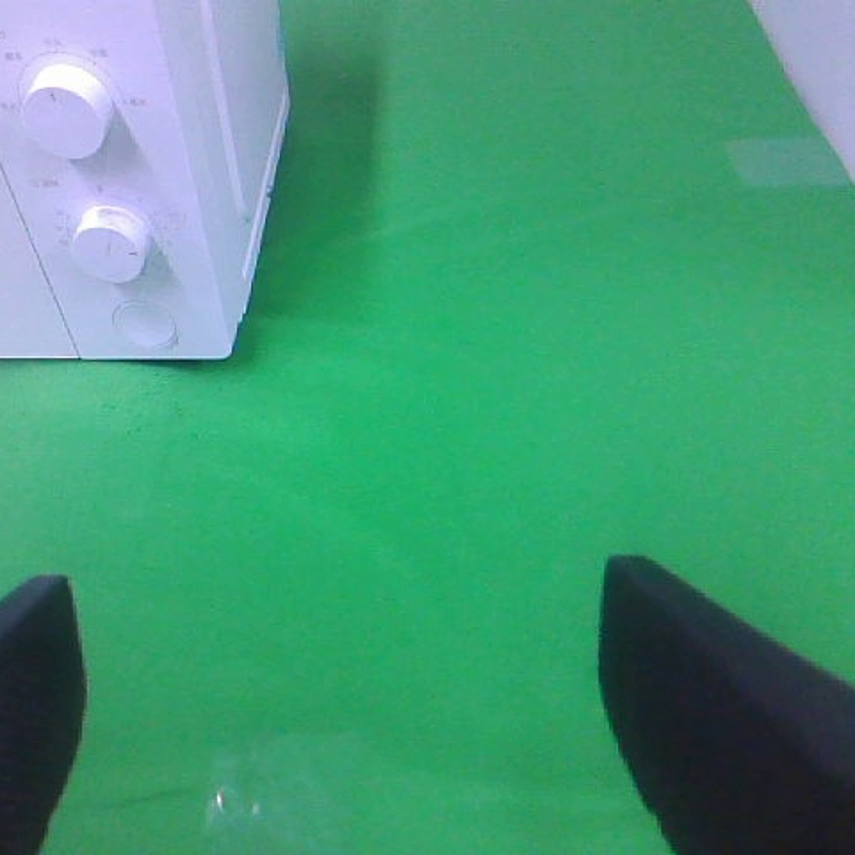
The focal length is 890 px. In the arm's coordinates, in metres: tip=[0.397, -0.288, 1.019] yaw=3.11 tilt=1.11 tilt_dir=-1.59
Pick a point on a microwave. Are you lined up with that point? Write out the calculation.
Microwave: pixel (24, 161)
Where the gripper would land if lowered vertically: below the image
Gap right in the image ≈ -0.136 m
Gap up in the image ≈ 0.303 m
Image right, in the arm's axes = (cos(yaw), sin(yaw)) = (cos(3.11), sin(3.11)) = (-1.000, 0.032)
Image up, in the arm's axes = (-sin(yaw), cos(yaw)) = (-0.032, -1.000)
Move = gap right × image right + gap up × image up = -0.136 × (-1.000, 0.032) + 0.303 × (-0.032, -1.000) = (0.126, -0.307) m
Goal = tip + move = (0.397, -0.288) + (0.126, -0.307) = (0.523, -0.595) m
Length of the move = √(0.126² + (-0.307)²) = 0.332 m
Lined up (within 0.02 m)? 0.332 ≥ 0.02, so no
